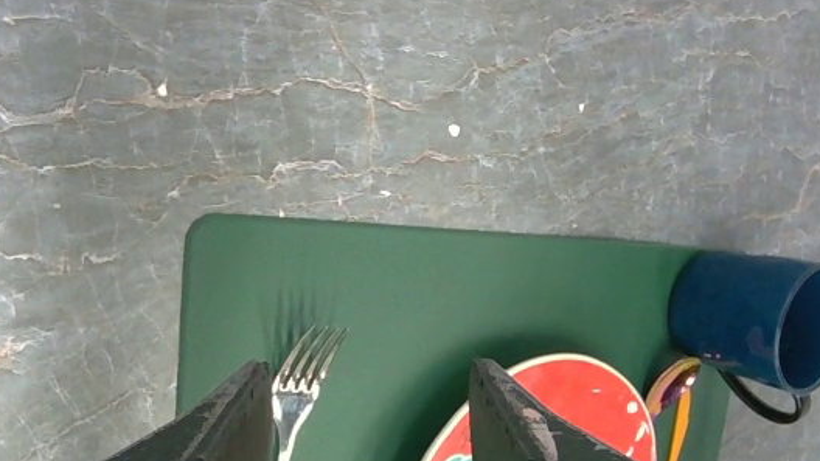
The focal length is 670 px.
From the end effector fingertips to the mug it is 14.9 inches.
